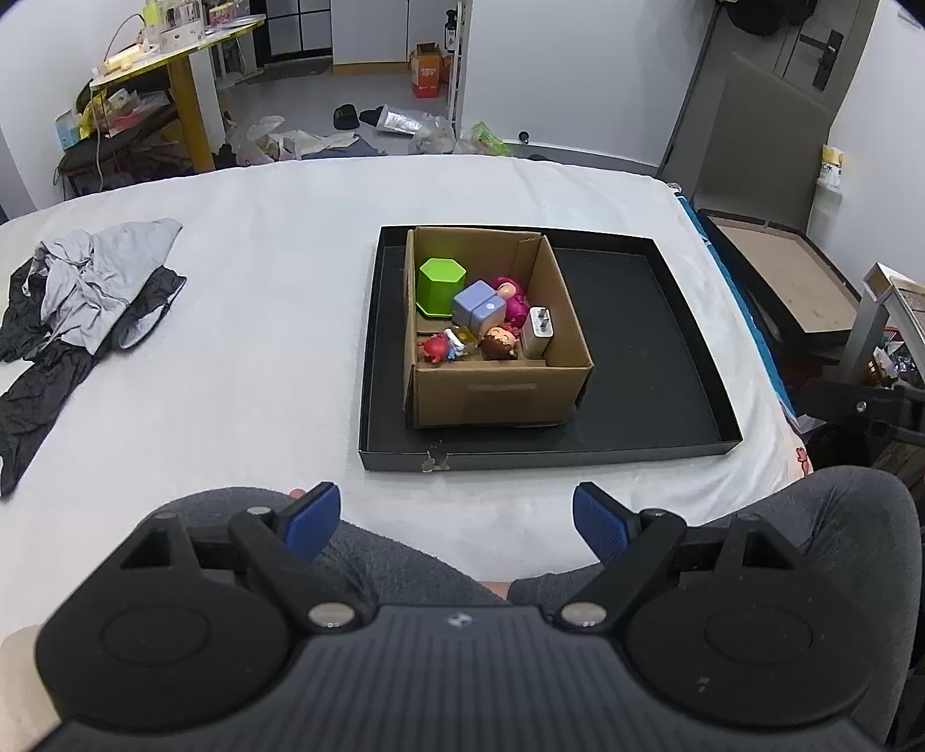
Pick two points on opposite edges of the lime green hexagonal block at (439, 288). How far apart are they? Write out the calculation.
Physical span ≈ 6.9 cm
Opposite edges: (438, 318), (442, 257)
Span in pixels = √((442 - 438)² + (318 - 257)²) = 61 px
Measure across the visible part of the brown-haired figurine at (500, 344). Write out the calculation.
Physical span ≈ 4.0 cm
Opposite edges: (479, 344), (517, 344)
Span in pixels = 517 - 479 = 38 px
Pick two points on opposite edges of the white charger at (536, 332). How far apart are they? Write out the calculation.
Physical span ≈ 5.7 cm
Opposite edges: (526, 357), (547, 309)
Span in pixels = √((547 - 526)² + (357 - 309)²) = 52 px
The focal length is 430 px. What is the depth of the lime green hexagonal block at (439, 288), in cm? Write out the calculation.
Distance from the camera = focal length · physical span / span in pixels = 430 · 6.9 / 61 = 48.6 cm
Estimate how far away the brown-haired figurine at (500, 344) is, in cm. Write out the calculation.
Distance from the camera = focal length · physical span / span in pixels = 430 · 4.0 / 38 = 45.3 cm
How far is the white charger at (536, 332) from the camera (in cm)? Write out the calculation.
Distance from the camera = focal length · physical span / span in pixels = 430 · 5.7 / 52 = 47.1 cm
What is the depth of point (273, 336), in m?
0.483
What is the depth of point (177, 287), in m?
0.527
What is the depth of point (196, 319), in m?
0.496
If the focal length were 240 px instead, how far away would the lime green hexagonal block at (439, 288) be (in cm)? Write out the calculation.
Distance from the camera = focal length · physical span / span in pixels = 240 · 6.9 / 61 = 27.1 cm
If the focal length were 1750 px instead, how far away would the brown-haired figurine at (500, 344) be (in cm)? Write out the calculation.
Distance from the camera = focal length · physical span / span in pixels = 1750 · 4.0 / 38 = 184.2 cm
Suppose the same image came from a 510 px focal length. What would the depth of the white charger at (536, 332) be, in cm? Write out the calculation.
Distance from the camera = focal length · physical span / span in pixels = 510 · 5.7 / 52 = 55.9 cm
